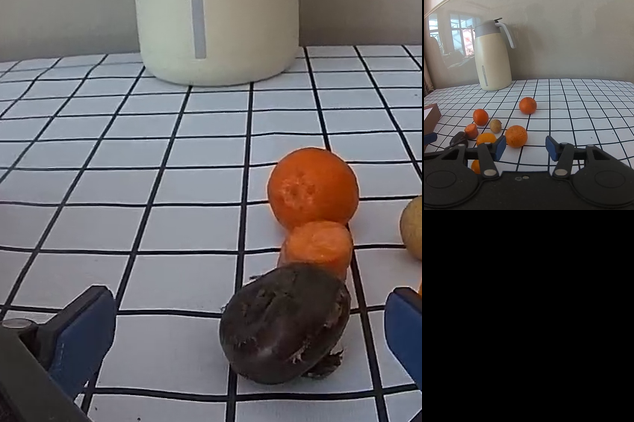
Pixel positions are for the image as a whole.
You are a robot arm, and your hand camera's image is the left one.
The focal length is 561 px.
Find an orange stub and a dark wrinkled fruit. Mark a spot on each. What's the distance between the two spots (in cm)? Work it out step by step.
Orange stub: at (319, 248), depth ≈ 19.5 cm
Dark wrinkled fruit: at (285, 334), depth ≈ 15.7 cm
Offset in the image plane ≈ 2.4 cm
Depth offset = 19.5 - 15.7 = 3.8 cm
Distance = sqrt(offset in the image plane^2 + depth offset^2) = sqrt(2.4^2 + 3.8^2) = 4.5 cm
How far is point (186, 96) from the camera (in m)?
0.407
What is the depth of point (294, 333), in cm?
15.7
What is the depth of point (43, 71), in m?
0.478
